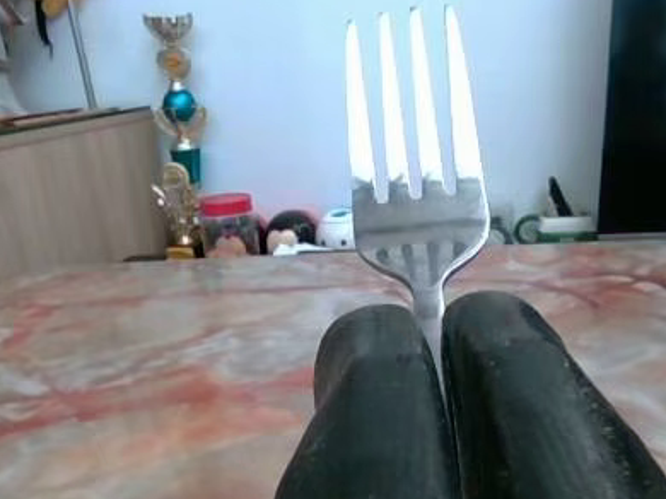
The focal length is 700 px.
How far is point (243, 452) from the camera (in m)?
0.420
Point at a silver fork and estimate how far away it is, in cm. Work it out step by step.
Position in the image: (415, 234)
Edges: (352, 196), (481, 182)
Apparent size = sqrt((481 - 352)^2 + (196 - 182)^2) = 130 px
True size ≈ 2.2 cm
Distance = focal length * true size / apparent size = 700 * 2.2 / 130 = 11.8 cm
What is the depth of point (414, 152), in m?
0.133
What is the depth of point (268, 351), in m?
0.574
